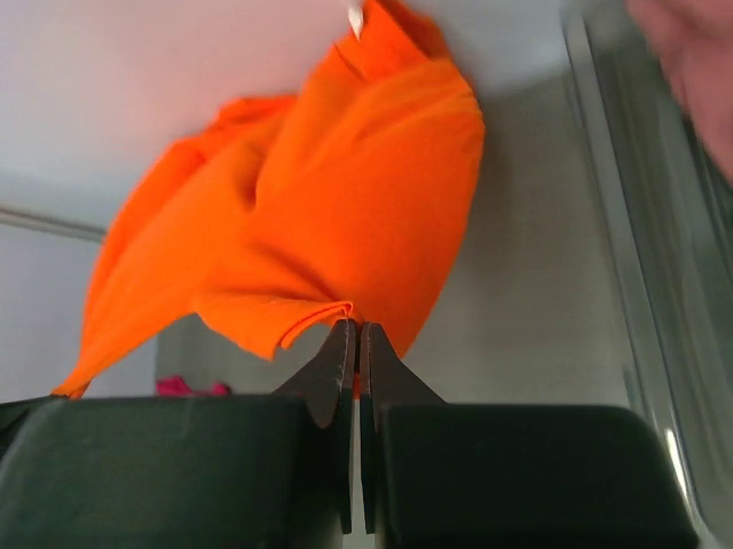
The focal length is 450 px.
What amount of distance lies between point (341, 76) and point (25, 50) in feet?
0.981

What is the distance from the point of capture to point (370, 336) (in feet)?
0.389

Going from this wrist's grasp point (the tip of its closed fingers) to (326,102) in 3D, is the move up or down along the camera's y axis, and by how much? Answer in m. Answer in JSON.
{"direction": "up", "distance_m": 0.164}

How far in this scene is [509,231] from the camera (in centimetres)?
45.4

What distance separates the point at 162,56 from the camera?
1.396ft

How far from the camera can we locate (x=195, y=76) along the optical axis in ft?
1.487

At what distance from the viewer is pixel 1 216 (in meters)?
0.750

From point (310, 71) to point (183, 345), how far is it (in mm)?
585

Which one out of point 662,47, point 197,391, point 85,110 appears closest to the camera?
point 662,47

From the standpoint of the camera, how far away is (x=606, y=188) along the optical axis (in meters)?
0.402

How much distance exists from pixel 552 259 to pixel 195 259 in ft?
1.047

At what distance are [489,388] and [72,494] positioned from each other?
1.454ft

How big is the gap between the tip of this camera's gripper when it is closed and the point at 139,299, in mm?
272

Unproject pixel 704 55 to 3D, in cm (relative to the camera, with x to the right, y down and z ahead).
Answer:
(24.0, -15.6, 31.6)

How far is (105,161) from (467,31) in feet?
1.658

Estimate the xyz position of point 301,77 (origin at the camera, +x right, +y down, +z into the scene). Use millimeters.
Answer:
(-68, -203, 459)

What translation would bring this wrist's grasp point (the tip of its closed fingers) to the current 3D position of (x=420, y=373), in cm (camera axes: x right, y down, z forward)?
(6.1, 9.1, 34.3)

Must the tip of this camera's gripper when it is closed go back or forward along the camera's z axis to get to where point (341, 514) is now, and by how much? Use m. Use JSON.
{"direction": "back", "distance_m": 0.076}

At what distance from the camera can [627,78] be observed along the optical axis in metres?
0.406

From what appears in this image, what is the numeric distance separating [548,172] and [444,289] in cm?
15.9

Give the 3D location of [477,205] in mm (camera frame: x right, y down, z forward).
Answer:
(118, -74, 485)

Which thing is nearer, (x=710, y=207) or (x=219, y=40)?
(x=710, y=207)

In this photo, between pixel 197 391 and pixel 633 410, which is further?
pixel 197 391

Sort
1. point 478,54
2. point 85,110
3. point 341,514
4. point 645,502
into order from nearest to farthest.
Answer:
1. point 645,502
2. point 341,514
3. point 478,54
4. point 85,110

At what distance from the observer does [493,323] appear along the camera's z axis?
1.471 feet

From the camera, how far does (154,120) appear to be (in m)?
0.526

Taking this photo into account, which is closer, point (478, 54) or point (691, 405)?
point (691, 405)
